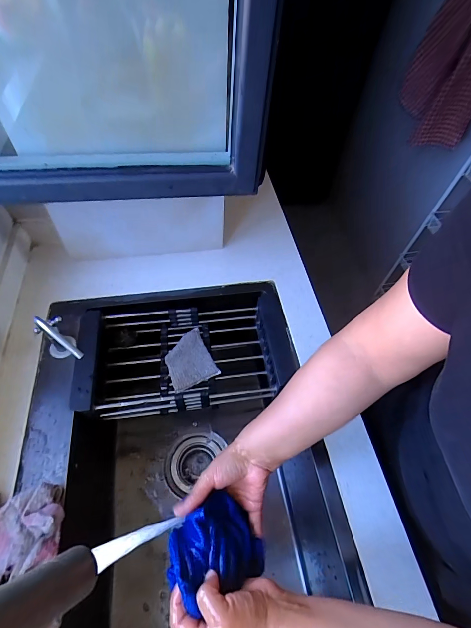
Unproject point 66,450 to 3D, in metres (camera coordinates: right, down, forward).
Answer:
(-0.253, 0.204, 0.474)

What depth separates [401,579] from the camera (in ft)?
1.30

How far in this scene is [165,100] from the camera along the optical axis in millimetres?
890

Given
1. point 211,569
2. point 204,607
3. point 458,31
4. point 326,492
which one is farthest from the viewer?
point 458,31

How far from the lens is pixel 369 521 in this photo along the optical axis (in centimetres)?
43.4

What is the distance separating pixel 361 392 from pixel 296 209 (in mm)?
1593

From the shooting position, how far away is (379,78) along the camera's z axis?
110.5cm

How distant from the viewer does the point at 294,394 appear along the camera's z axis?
397mm

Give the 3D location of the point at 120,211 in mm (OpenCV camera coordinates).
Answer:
(-224, -199, 613)

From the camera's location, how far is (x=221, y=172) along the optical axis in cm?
51.4

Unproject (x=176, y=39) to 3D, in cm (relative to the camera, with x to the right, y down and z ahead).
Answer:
(-12.1, -56.6, 65.0)

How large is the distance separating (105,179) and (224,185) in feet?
0.61

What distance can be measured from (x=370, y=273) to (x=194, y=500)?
4.638 ft

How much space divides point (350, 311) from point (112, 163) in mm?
1316

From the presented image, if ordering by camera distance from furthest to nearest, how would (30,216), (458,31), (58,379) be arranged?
(458,31) > (30,216) > (58,379)

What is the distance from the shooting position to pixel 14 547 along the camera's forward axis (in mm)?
377

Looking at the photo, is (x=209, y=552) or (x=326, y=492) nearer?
(x=209, y=552)

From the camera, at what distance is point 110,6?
58.8 centimetres

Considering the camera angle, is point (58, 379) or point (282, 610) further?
point (58, 379)

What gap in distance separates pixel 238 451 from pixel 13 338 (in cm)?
45.1

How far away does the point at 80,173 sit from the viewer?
480 millimetres

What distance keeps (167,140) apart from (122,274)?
632 millimetres

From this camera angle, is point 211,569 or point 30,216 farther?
point 30,216
